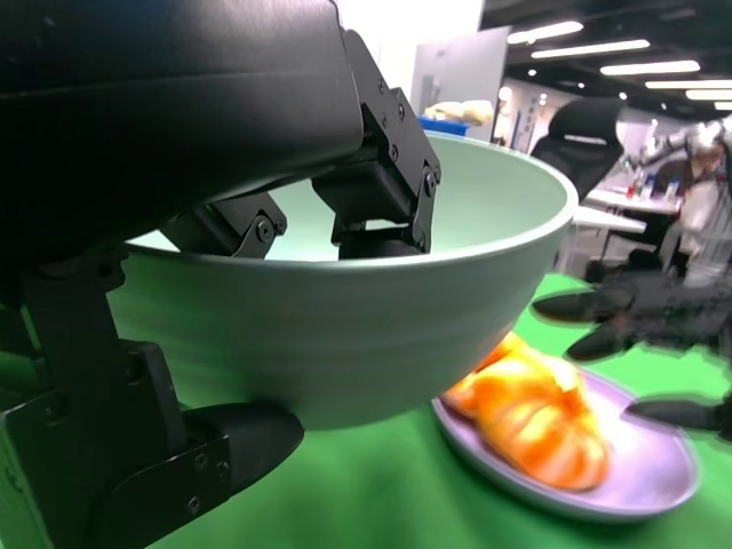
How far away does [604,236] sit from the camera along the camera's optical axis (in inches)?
139.35

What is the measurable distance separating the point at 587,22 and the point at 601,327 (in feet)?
18.488

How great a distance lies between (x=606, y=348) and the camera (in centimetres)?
28.6

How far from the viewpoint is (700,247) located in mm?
2385

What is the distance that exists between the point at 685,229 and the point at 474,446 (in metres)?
2.737

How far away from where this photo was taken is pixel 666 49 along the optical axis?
178.72 inches

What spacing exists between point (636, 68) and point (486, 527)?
567.8 cm

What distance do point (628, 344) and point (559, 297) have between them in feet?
0.178

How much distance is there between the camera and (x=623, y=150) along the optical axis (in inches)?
70.82

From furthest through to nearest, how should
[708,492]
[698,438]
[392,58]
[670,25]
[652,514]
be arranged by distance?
[670,25] → [392,58] → [698,438] → [708,492] → [652,514]

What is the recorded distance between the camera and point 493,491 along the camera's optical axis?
11.98 inches

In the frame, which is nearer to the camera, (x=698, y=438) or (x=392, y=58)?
(x=698, y=438)

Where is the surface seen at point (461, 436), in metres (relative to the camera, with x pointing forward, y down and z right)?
(0.314, 0.113, 0.062)

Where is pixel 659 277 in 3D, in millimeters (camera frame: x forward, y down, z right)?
(244, 1, 157)

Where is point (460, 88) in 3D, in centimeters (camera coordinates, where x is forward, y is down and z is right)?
(144.3, -60.4, 28.0)

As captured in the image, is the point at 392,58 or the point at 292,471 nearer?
the point at 292,471

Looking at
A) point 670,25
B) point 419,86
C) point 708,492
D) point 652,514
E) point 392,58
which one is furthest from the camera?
point 670,25

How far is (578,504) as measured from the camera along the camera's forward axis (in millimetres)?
275

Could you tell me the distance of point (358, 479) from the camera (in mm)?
297

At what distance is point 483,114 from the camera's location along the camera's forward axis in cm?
116.1

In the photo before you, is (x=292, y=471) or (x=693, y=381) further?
(x=693, y=381)

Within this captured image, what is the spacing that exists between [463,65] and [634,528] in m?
1.415

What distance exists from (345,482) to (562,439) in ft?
0.488
